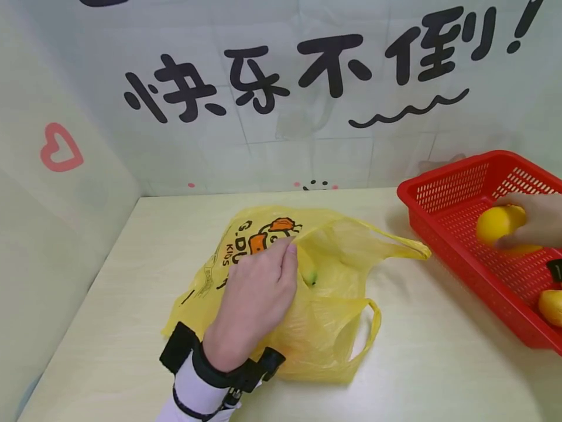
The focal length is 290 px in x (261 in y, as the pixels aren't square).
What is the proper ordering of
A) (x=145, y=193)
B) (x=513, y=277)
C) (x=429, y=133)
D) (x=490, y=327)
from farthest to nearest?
(x=145, y=193)
(x=429, y=133)
(x=513, y=277)
(x=490, y=327)

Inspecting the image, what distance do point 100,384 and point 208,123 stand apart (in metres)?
0.464

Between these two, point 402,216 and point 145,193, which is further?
point 145,193

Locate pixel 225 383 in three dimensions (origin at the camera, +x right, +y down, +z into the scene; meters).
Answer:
(-0.048, 0.166, 0.259)

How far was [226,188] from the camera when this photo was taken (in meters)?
0.672

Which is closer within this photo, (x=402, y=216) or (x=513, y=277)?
(x=513, y=277)

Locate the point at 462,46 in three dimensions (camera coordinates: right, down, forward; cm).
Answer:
(26.9, -27.0, 40.1)

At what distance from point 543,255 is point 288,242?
1.582ft

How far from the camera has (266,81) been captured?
0.468 metres

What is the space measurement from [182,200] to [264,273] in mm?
461

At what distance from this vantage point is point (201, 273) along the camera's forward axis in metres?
0.479

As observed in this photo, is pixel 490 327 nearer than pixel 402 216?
Yes

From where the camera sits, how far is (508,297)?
0.327 meters

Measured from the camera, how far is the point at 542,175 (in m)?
0.470

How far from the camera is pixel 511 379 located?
35.5 centimetres

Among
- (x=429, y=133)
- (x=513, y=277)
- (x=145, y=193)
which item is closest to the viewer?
(x=513, y=277)

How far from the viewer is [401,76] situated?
17.00 inches

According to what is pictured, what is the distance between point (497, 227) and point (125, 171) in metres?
0.670

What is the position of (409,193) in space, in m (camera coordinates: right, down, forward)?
(0.219, -0.034, 0.475)

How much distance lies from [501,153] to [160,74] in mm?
604

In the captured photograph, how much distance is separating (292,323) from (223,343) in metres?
0.088

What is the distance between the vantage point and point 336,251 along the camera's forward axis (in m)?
0.508

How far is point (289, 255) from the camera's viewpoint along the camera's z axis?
1.053 ft
